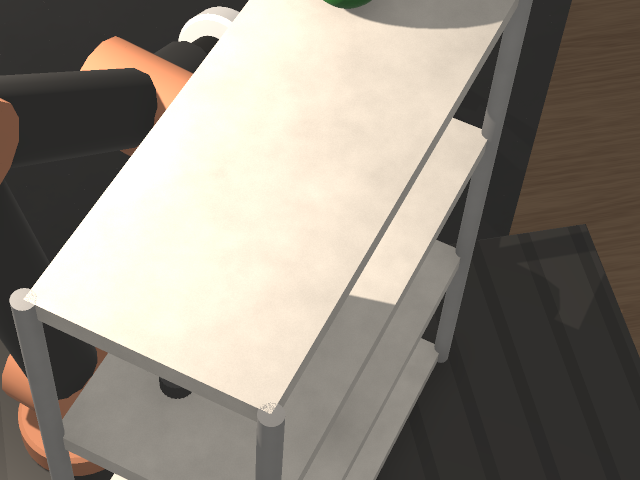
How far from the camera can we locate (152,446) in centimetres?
99.6

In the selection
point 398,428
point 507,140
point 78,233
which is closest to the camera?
point 78,233

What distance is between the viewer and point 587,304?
5.000 feet

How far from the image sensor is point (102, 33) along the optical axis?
1.445 m

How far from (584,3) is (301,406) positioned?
1.802m

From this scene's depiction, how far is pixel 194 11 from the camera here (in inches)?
57.02

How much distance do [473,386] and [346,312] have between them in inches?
16.61

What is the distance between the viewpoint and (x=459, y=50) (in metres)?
0.999

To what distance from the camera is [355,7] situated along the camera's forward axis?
100.2cm

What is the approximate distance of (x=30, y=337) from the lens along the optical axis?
2.884ft

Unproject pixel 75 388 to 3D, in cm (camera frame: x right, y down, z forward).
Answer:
(-22.2, 13.5, 127.4)

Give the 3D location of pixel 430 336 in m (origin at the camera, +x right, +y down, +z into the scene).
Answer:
(0.117, 0.102, 1.490)

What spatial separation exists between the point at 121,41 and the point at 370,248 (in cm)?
39.2

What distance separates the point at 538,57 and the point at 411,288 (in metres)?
0.452

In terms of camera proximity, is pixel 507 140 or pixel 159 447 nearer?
pixel 159 447

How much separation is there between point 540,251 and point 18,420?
0.595 meters

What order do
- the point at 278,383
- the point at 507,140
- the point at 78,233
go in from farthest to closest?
the point at 507,140
the point at 78,233
the point at 278,383

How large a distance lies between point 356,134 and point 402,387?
53.5 centimetres

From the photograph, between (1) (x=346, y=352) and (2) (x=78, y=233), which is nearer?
(2) (x=78, y=233)

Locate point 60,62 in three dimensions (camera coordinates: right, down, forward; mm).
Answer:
(-271, -185, 1466)

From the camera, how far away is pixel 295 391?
1.028 meters

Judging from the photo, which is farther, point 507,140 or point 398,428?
point 507,140

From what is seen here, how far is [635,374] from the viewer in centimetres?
147.5
